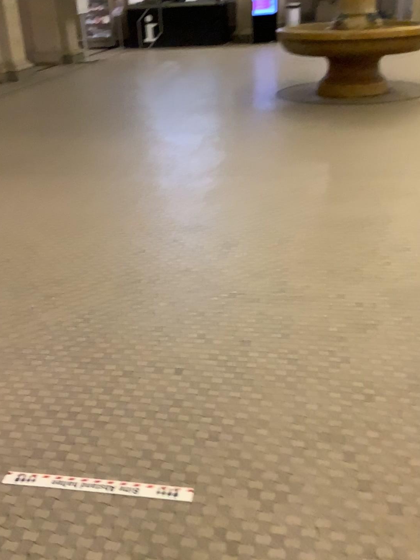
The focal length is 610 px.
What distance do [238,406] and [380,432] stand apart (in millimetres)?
485

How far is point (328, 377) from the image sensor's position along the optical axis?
2.30m

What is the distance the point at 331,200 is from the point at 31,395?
2566 mm

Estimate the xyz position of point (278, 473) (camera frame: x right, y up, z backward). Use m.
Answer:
(0.21, -0.59, -1.86)

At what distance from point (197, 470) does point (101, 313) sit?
1135 millimetres

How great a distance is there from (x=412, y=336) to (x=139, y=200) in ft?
7.70

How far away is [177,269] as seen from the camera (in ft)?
10.6

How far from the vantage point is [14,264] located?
340 centimetres

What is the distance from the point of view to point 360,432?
2007 millimetres

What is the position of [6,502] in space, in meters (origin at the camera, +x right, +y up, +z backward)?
(-0.60, -0.65, -1.79)

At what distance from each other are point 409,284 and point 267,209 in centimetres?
131

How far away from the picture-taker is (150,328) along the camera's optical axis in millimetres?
2685

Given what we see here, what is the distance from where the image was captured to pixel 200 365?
2402mm

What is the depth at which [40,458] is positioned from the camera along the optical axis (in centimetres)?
195

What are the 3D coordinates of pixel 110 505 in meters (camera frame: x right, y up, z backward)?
(-0.29, -0.65, -1.77)

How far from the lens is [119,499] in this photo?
1.78 metres

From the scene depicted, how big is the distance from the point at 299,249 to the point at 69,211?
165 centimetres

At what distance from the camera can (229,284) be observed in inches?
120
